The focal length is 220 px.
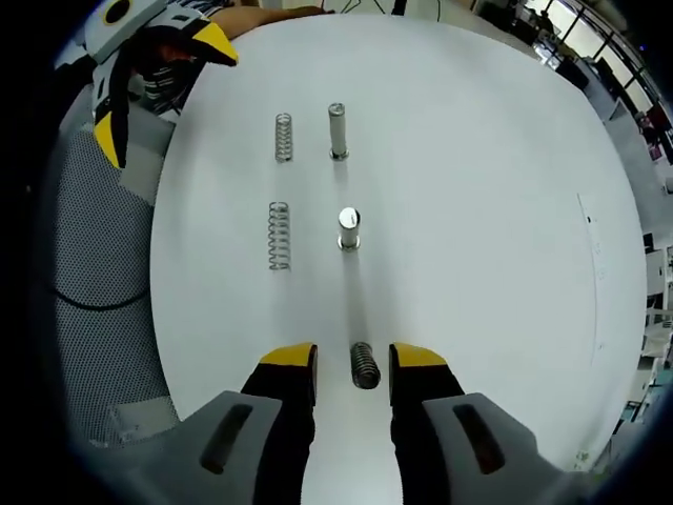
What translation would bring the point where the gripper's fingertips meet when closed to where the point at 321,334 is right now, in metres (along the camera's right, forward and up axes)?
(-0.021, 0.035, -0.001)

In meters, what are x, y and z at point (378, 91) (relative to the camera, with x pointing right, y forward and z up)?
(0.039, 0.207, 0.185)

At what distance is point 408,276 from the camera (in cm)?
16.8

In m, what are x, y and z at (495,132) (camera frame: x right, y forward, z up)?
(0.189, 0.200, 0.149)

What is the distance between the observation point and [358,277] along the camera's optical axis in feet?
0.553

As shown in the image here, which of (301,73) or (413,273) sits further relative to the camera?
(301,73)

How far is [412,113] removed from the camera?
200 mm

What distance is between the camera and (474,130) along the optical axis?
0.198m

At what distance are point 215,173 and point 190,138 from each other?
8.5cm

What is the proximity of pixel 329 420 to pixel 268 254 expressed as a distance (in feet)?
0.488

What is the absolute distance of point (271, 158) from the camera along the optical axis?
0.621 ft

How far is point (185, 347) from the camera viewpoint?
0.157 m

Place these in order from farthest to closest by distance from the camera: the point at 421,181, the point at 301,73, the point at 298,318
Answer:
1. the point at 301,73
2. the point at 421,181
3. the point at 298,318

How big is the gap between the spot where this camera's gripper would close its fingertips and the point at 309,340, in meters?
0.046

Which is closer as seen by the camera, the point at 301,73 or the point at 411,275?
the point at 411,275

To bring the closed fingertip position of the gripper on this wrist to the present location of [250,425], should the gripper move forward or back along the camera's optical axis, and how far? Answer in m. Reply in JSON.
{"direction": "back", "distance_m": 0.080}

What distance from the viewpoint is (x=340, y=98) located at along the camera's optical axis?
20.4 centimetres

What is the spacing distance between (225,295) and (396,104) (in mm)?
256

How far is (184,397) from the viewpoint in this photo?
0.146 metres

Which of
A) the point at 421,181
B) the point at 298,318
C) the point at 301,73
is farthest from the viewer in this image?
the point at 301,73

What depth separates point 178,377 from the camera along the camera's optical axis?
0.495 feet

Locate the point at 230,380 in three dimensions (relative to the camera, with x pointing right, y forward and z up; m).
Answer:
(-0.098, 0.152, -0.112)

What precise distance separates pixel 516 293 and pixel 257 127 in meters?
0.312

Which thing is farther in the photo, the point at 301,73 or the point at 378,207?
the point at 301,73

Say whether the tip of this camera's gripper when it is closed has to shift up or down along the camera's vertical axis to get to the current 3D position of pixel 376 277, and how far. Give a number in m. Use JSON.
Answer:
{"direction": "up", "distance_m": 0.042}

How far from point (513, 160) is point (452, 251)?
158 millimetres

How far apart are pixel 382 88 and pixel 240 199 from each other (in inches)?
7.90
